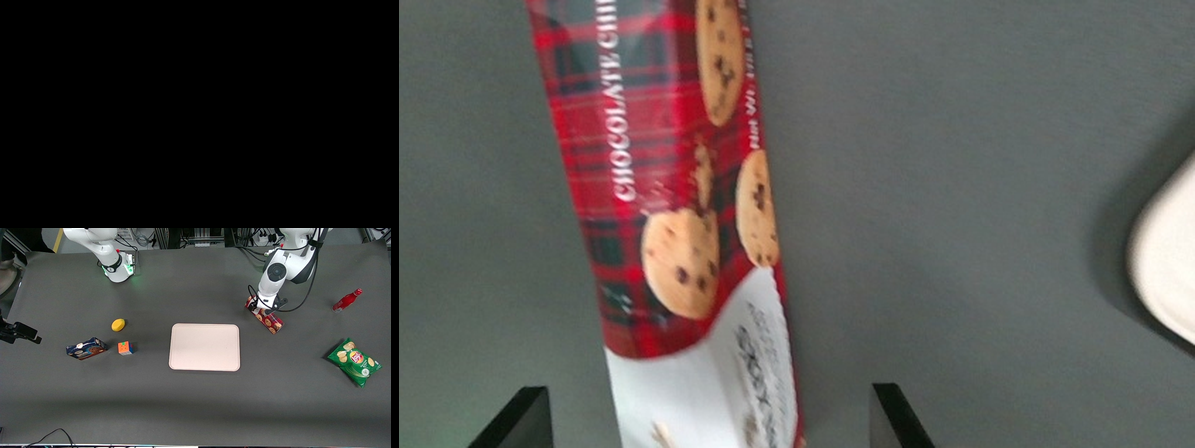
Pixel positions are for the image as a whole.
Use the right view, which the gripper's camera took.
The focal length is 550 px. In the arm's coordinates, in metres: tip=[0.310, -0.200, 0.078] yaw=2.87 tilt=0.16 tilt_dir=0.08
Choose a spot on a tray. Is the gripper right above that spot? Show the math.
Tray: at (1170, 253)
Spot straight below the gripper: (705, 386)
Offset right in the image ~ 0.161 m
Offset up in the image ~ 0.025 m
Image right, in the arm's axes = (cos(yaw), sin(yaw)) = (cos(2.87), sin(2.87)) = (-0.963, 0.268)
Image up, in the arm's axes = (-sin(yaw), cos(yaw)) = (-0.268, -0.963)
Move = offset right * image right + offset up * image up = 0.161 * (-0.963, 0.268) + 0.025 * (-0.268, -0.963) = (-0.162, 0.019) m
Target = tip + move = (0.310, -0.200) + (-0.162, 0.019) = (0.148, -0.181) m
Distance to move = sqrt((-0.162)**2 + 0.019**2) = 0.163 m
Lined up (within 0.02 m)? 0.163 >= 0.02, so no
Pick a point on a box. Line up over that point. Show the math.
Box: at (666, 135)
Spot straight below the gripper: (705, 386)
Offset right in the image ~ -0.006 m
Offset up in the image ~ 0.075 m
Image right, in the arm's axes = (cos(yaw), sin(yaw)) = (cos(2.87), sin(2.87)) = (-0.963, 0.268)
Image up, in the arm's axes = (-sin(yaw), cos(yaw)) = (-0.268, -0.963)
Move = offset right * image right + offset up * image up = -0.006 * (-0.963, 0.268) + 0.075 * (-0.268, -0.963) = (-0.014, -0.074) m
Target = tip + move = (0.310, -0.200) + (-0.014, -0.074) = (0.296, -0.274) m
Distance to move = sqrt((-0.014)**2 + (-0.074)**2) = 0.075 m
Lined up before the move (within 0.02 m)? 0.075 >= 0.02, so no
